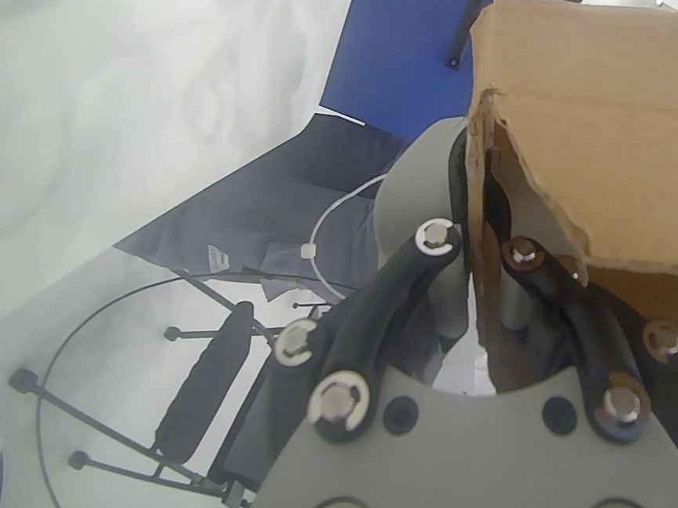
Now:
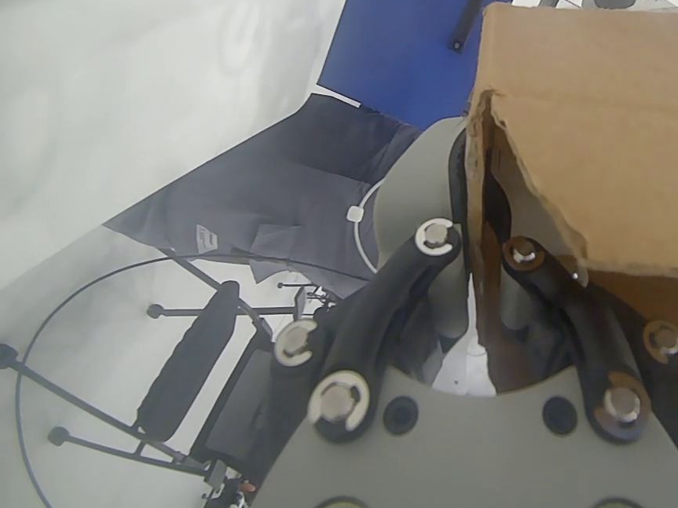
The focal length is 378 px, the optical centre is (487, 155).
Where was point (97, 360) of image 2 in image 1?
[116, 384]
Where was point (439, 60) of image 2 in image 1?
[437, 76]
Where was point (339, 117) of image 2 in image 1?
[345, 136]
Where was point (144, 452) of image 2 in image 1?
[162, 475]
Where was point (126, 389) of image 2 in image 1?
[145, 411]
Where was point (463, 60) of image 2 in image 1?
[460, 76]
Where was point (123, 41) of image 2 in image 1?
[128, 72]
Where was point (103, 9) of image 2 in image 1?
[108, 45]
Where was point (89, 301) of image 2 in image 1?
[108, 325]
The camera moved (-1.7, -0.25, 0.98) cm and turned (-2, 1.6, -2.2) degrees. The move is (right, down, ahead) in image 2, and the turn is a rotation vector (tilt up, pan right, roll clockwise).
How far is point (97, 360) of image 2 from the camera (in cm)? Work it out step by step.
Match in image 1: (116, 384)
Lens distortion: too large to triangulate
Estimated depth ≈ 126.8 cm
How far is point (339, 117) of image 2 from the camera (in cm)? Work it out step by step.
Match in image 1: (345, 136)
Lens distortion: small
With the camera's turn undone = (345, 136) rotated by (2, -1.6, 2.2) degrees = (334, 117)
Disparity in x = 334 - 339 = -5 px, too small to triangulate
Estimated depth ≈ 82.4 cm
